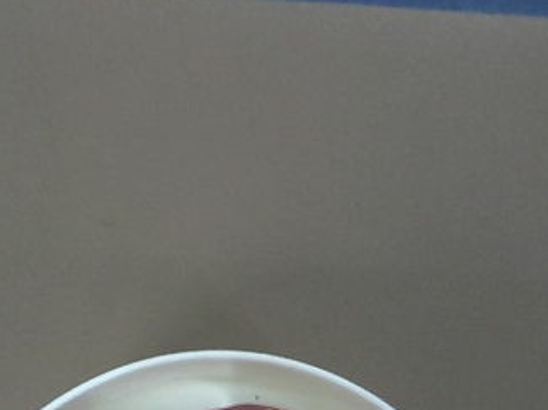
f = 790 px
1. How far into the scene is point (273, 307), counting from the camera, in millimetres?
213 millimetres
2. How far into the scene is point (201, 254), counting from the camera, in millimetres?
212 millimetres
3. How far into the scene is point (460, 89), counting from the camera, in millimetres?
230 millimetres
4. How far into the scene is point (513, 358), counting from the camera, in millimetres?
222 millimetres
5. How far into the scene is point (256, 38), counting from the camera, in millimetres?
222 millimetres
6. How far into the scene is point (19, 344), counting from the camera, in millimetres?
201 millimetres
